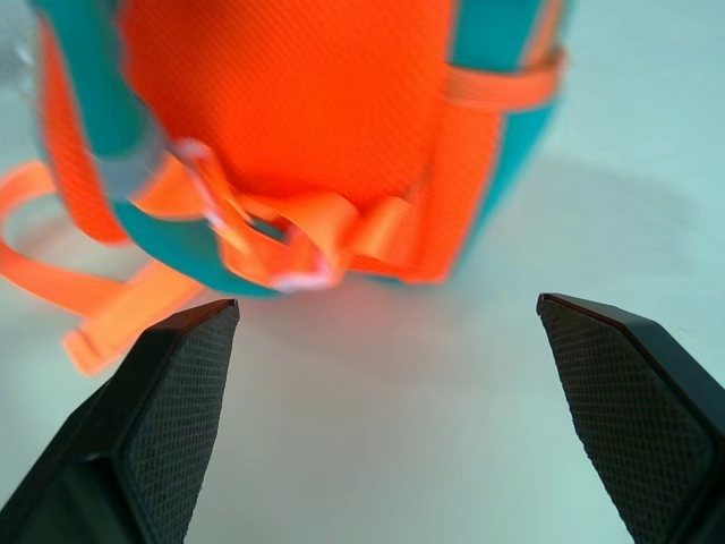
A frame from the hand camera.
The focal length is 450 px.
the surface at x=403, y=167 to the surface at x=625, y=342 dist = 3 inches
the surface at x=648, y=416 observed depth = 3 inches
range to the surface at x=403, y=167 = 5 inches
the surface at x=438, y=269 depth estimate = 6 inches
